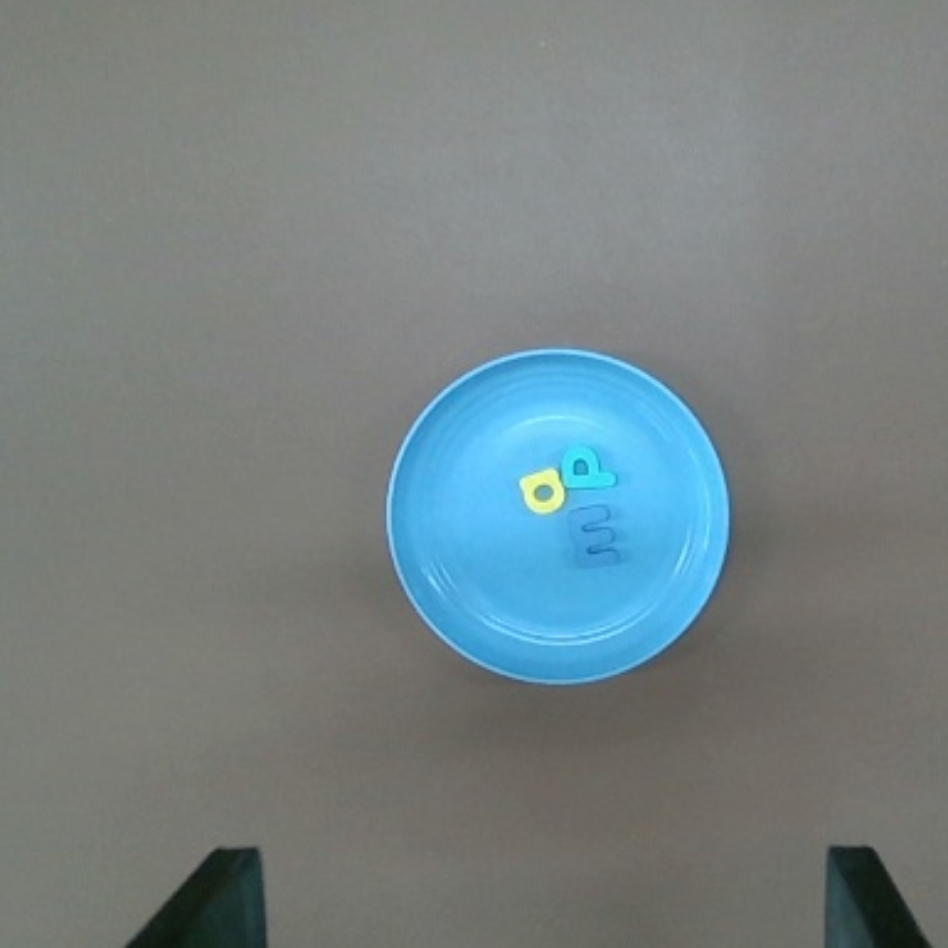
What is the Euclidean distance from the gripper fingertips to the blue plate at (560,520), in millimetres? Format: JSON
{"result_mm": 407}
